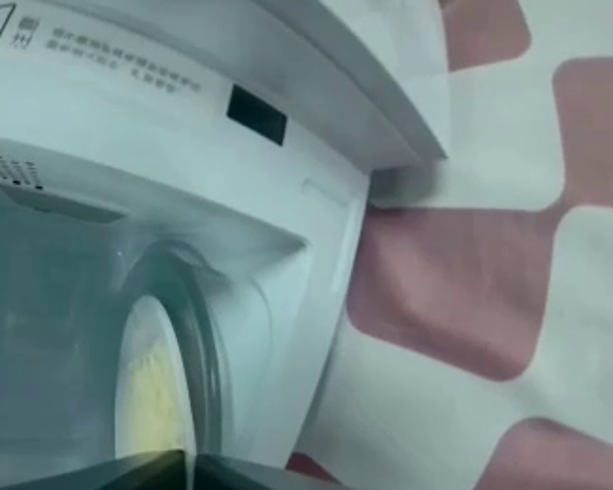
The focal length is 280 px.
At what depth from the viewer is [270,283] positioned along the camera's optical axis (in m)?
0.117

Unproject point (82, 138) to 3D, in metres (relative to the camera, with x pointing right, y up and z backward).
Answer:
(-0.047, 0.027, -0.050)

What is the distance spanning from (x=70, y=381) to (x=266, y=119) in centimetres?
33.2

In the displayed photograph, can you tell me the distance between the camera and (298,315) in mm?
108

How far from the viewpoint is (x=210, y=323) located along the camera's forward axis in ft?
0.442

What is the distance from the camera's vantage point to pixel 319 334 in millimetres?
119

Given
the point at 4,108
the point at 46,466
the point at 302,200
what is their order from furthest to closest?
1. the point at 46,466
2. the point at 302,200
3. the point at 4,108

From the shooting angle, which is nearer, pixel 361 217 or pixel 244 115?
pixel 244 115

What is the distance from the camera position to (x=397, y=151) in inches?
4.69

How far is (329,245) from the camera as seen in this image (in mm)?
118

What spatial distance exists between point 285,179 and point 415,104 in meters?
0.048

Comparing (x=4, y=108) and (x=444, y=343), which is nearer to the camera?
(x=4, y=108)

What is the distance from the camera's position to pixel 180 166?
6.9 centimetres

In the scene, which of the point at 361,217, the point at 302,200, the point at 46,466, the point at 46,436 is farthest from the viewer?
the point at 46,436

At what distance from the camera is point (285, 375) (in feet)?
0.351

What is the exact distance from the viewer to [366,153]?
12.1cm

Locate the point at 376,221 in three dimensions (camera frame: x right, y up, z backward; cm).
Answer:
(3.3, 1.1, -14.5)

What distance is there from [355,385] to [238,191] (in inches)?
3.93

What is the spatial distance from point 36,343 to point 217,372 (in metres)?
0.246

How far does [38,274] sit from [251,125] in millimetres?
275

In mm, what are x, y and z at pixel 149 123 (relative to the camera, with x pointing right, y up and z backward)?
(-36, 32, -63)

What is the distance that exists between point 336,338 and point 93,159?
127 millimetres

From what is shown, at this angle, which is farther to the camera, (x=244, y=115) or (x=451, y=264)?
(x=451, y=264)
